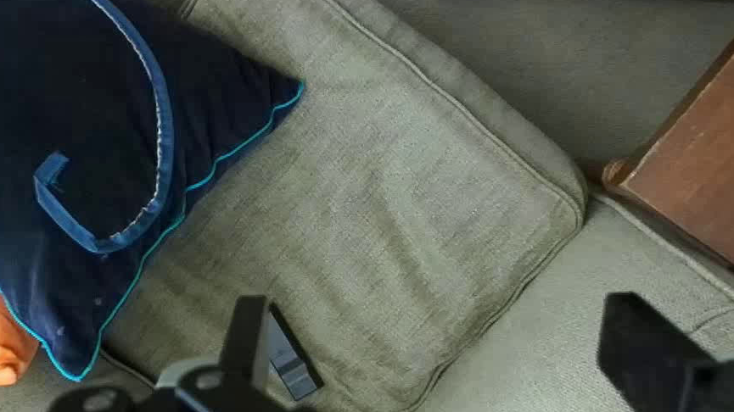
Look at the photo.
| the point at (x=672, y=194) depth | 60.9 centimetres |
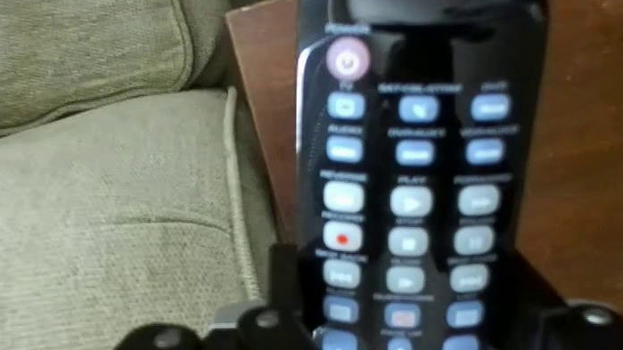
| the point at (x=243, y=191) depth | 40.7 centimetres |
